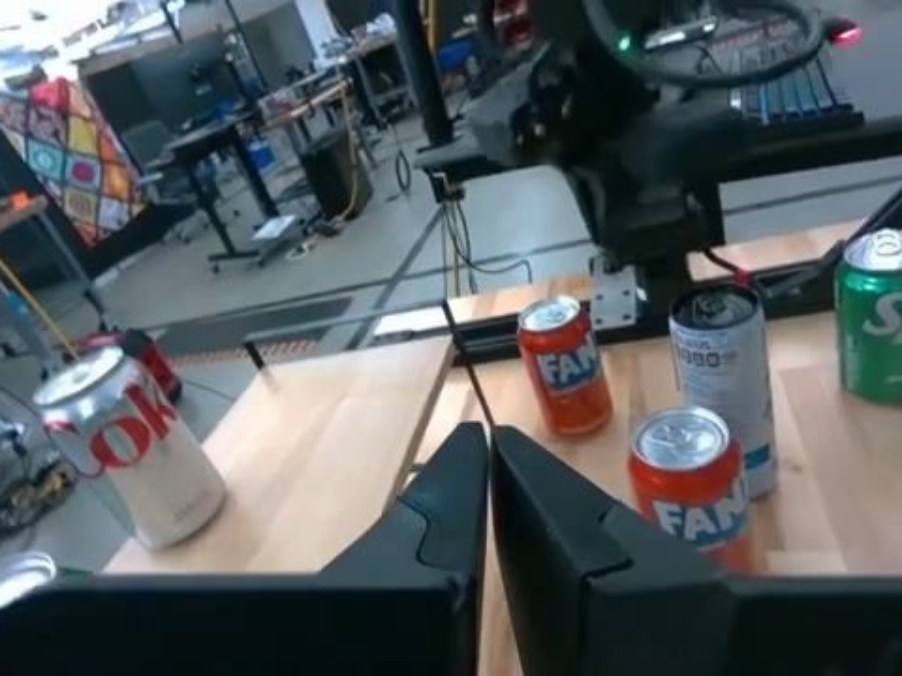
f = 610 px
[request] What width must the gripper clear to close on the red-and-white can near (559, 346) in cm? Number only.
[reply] 5.9
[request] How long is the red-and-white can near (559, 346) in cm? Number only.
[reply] 12.5
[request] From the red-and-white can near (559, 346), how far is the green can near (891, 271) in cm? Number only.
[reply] 23.6
